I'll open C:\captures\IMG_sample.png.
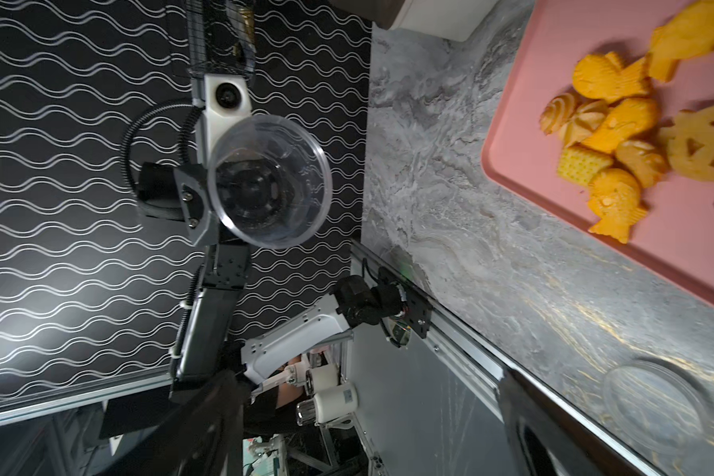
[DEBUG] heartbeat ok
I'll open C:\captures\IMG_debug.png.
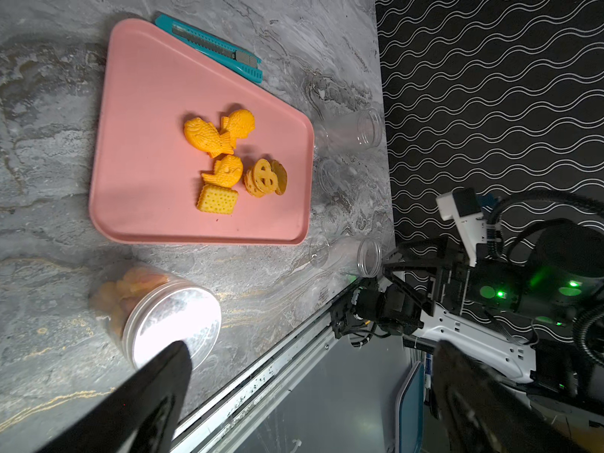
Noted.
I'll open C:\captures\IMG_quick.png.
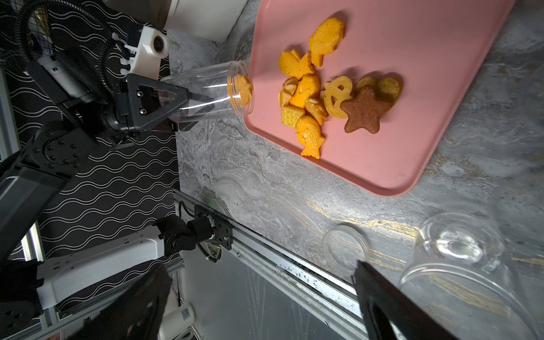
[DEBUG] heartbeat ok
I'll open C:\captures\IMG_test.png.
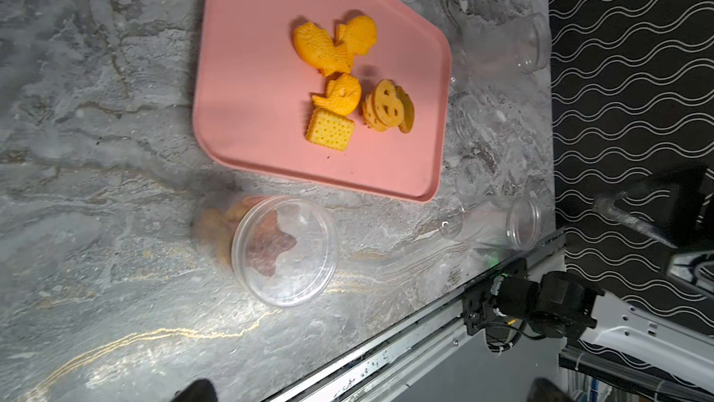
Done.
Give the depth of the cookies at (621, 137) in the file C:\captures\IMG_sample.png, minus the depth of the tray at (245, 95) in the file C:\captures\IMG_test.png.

-6.0 centimetres

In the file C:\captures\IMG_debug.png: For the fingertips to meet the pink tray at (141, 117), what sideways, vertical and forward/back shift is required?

Left by 18.3 centimetres, then up by 5.2 centimetres, then forward by 22.3 centimetres

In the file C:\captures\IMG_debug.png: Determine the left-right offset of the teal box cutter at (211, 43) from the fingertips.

Left by 12.9 centimetres

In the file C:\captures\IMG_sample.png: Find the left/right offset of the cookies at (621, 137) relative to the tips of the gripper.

Right by 21.3 centimetres

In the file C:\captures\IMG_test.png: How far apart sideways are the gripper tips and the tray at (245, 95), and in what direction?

Left by 11.5 centimetres

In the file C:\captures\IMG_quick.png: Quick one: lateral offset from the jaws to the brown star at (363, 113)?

Right by 11.1 centimetres

